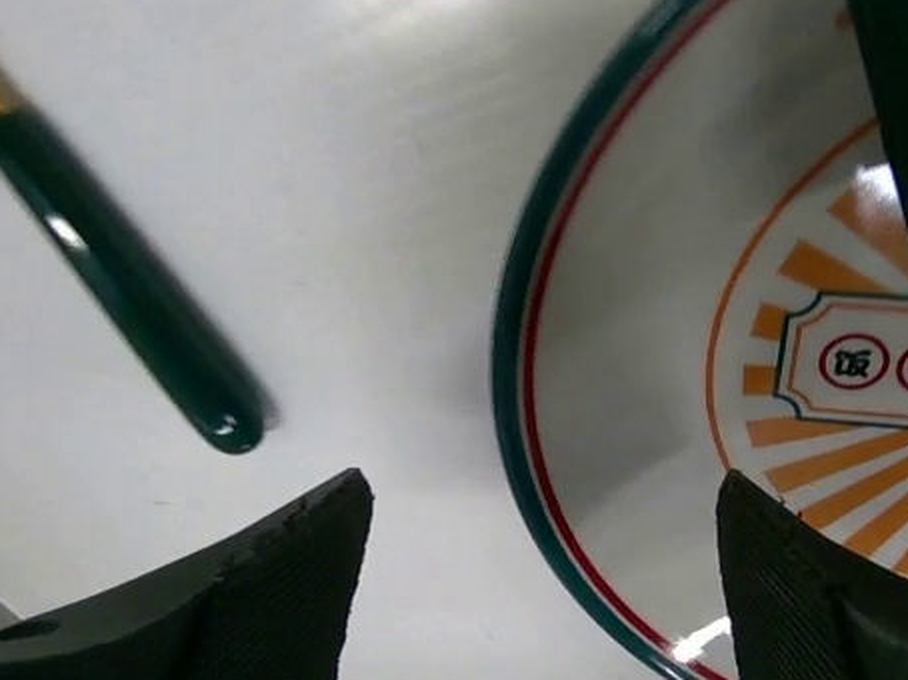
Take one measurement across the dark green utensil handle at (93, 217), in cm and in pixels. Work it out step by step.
Real size ≈ 1.6 cm
Endpoints: (56, 247), (114, 201)
Apparent size = √((114 - 56)² + (247 - 201)²) = 74 px
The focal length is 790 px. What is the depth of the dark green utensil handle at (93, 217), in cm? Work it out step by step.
Depth = focal length × real size / apparent size = 790 × 1.6 / 74 = 17.1 cm
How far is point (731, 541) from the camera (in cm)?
13.3
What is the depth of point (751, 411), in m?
0.161
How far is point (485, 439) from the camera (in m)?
0.178
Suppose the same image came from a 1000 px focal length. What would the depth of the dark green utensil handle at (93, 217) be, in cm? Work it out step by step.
Depth = focal length × real size / apparent size = 1000 × 1.6 / 74 = 21.6 cm
